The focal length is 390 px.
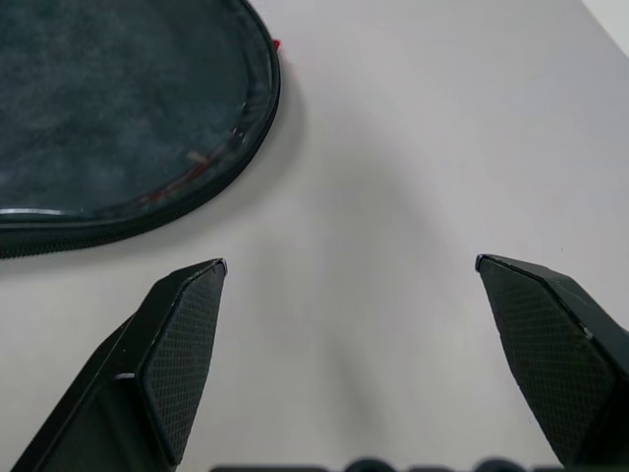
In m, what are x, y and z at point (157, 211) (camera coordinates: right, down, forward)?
(-0.070, -0.011, 0.179)

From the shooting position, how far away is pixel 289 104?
224 millimetres

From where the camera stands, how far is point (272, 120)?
0.709ft

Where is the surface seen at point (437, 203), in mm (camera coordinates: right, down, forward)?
(75, -19, 225)

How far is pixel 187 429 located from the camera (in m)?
0.07

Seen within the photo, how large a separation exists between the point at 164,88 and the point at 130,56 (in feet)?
0.09

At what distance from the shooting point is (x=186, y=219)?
191 millimetres

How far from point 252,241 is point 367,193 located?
0.232ft

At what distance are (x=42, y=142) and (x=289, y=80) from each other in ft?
0.43

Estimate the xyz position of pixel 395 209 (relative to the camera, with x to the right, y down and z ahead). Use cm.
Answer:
(4.8, -1.5, 21.7)

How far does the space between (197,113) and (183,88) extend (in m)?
0.02

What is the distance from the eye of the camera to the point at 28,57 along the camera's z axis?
0.615ft

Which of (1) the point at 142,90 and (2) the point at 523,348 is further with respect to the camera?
(1) the point at 142,90

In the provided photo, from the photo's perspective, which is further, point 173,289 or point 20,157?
point 20,157

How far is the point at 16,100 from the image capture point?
17.8cm

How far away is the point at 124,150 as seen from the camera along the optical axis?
184mm

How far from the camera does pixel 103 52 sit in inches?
7.84

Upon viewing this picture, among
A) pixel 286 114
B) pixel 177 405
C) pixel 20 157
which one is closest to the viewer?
pixel 177 405

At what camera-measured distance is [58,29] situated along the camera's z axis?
197mm

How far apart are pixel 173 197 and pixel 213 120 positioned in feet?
0.17

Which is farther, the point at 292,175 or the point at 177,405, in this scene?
the point at 292,175

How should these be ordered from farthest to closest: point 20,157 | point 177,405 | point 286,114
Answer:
point 286,114, point 20,157, point 177,405
